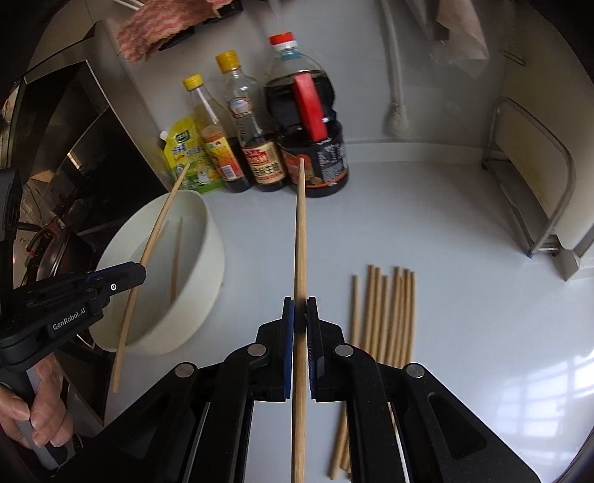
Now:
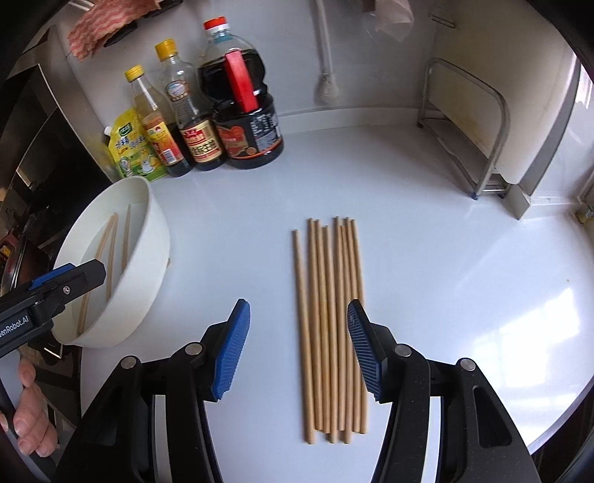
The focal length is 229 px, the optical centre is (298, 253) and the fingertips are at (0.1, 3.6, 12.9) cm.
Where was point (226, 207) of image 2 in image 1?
[286, 237]
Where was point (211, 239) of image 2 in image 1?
[269, 269]
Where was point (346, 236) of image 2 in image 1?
[405, 288]
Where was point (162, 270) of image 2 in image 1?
[215, 291]
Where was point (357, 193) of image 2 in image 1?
[420, 241]
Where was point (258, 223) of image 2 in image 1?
[319, 261]
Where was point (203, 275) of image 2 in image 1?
[257, 304]
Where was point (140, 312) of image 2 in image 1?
[189, 330]
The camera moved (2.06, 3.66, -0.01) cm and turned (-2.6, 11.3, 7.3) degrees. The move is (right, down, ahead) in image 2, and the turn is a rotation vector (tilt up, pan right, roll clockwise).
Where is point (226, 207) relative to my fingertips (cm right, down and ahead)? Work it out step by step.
Match in image 1: (286, 237)
Lens distortion: too large to triangulate
Depth ≈ 32.3 cm
Right of the camera ≈ -10.7 cm
Down from the camera ≈ -6.8 cm
From the fingertips = (right, down, depth) − fingertips = (-10.7, -6.8, 32.3) − (0.1, 3.6, 12.9) = (-10.8, -10.4, 19.4) cm
Between the fingers? no
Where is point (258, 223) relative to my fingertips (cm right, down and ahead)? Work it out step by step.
Match in image 1: (319, 261)
Lens distortion: small
Without the rotation = (319, 261) rotated by (2.6, -11.3, -7.3) degrees = (274, 251)
Parallax in y = 251 − 223 = 28 px
Pixels from centre = 251 − 253 = -2 px
Depth = (focal length × move down − pixels from centre × move ahead) ÷ parallax = (229 × 3.66 − (-2) × (-0.01)) ÷ 28 = (838.14 − 0.02) ÷ 28 = 838.12 ÷ 28 = 29.9 cm
Right of the camera = (x − centre x) × depth ÷ focal length = (258 − 298) × 29.9 ÷ 229 = -5.2 cm
Down from the camera = (y − centre y) × depth ÷ focal length = (223 − 253) × 29.9 ÷ 229 = -3.9 cm
From the fingertips = (right, down, depth) − fingertips = (-5.2, -3.9, 29.9) − (0.1, 3.6, 12.9) = (-5.3, -7.5, 17.0) cm
Between the fingers? no
